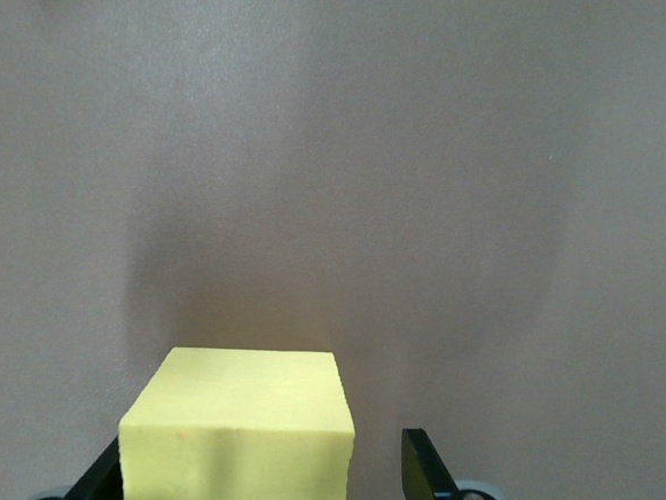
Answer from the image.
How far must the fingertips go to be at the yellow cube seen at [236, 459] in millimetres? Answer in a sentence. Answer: It's 55 mm.
